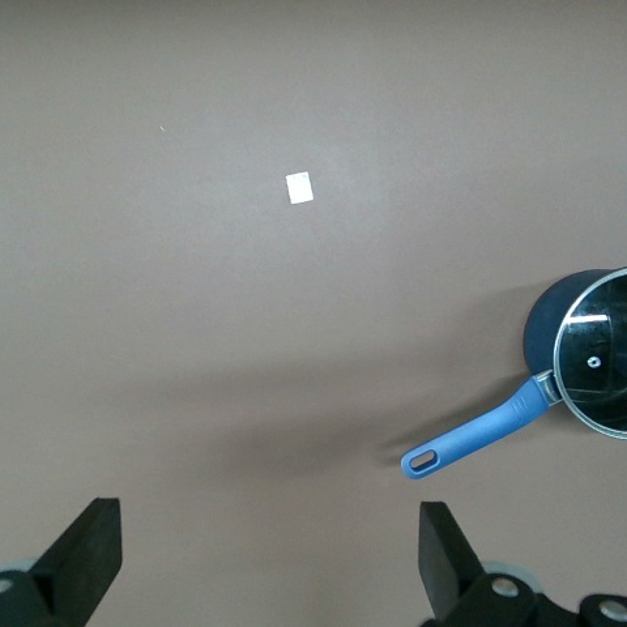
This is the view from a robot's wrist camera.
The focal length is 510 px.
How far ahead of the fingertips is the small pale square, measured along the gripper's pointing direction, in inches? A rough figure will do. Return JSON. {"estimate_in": 16}
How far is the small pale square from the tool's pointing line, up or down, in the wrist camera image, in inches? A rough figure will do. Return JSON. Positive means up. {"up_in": 7}
